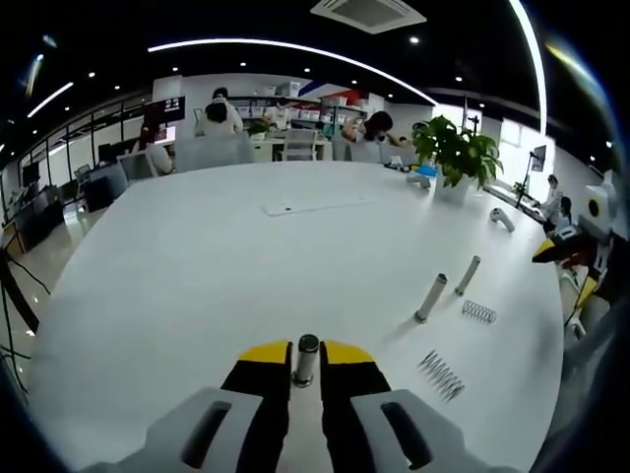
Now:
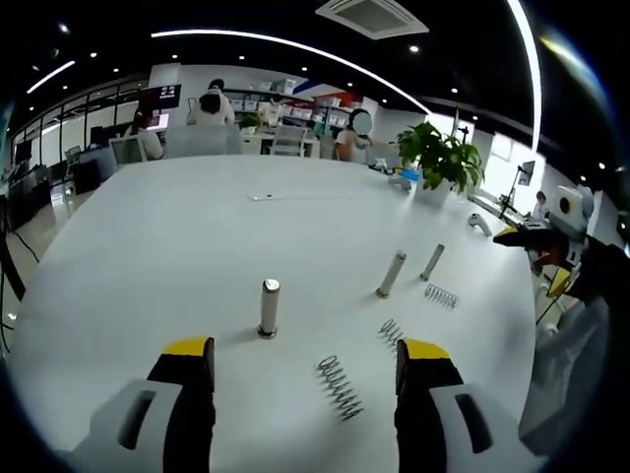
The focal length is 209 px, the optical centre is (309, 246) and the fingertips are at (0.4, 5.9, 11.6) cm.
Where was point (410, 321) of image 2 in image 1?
[450, 347]
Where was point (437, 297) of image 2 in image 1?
[474, 313]
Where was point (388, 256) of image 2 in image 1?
[420, 270]
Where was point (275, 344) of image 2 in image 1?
[312, 391]
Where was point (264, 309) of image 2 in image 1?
[300, 363]
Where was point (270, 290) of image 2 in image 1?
[305, 348]
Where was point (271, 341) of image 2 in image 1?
[306, 388]
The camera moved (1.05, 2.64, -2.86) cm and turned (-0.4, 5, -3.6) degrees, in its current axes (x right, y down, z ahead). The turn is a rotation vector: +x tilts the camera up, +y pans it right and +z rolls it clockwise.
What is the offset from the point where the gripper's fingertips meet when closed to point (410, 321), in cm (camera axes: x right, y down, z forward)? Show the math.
Same point in image 1: (450, 347)
Lens distortion: too large to triangulate
Estimated depth ≈ 20.1 cm
Right of the camera ≈ 11.3 cm
Down from the camera ≈ 8.4 cm
From the fingertips = (right, down, depth) − fingertips = (11.3, 8.4, 20.1) − (0.4, 5.9, 11.6) = (10.9, 2.5, 8.5) cm
Between the fingers? no
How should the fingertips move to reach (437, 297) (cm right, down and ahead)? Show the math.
Same point in image 1: (474, 313)
Lens distortion: too large to triangulate
Estimated depth ≈ 24.3 cm
Right of the camera ≈ 17.7 cm
Down from the camera ≈ 7.0 cm
From the fingertips = (right, down, depth) − fingertips = (17.7, 7.0, 24.3) − (0.4, 5.9, 11.6) = (17.3, 1.1, 12.7) cm
Between the fingers? no
